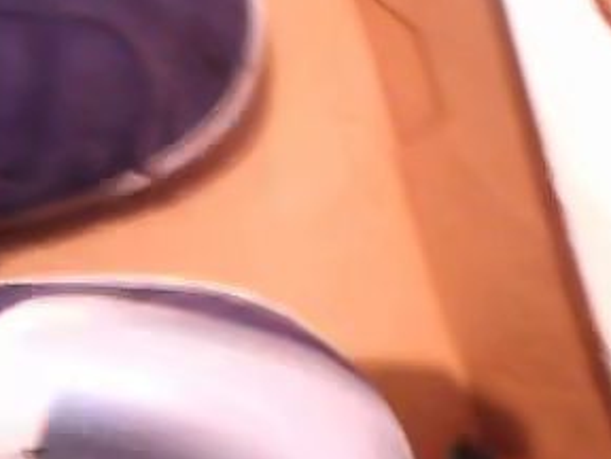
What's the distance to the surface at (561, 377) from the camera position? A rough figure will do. about 8 in
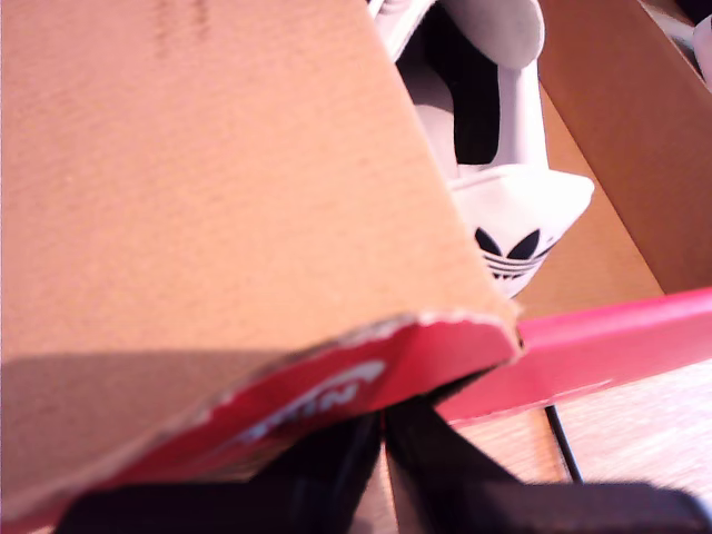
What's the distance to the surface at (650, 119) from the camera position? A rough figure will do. about 11 in
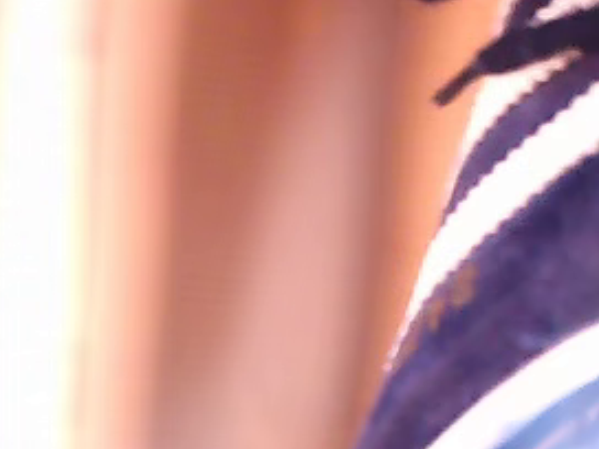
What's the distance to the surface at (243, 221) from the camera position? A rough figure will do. about 13 in
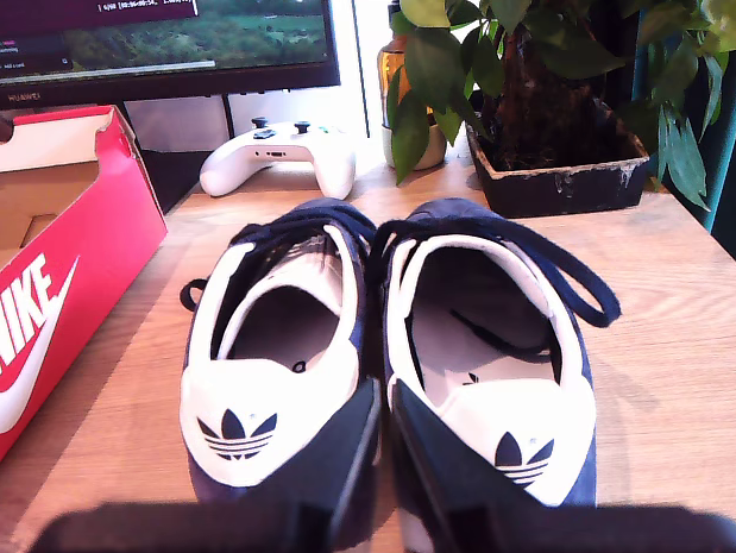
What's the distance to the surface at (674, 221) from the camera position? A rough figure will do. about 16 in
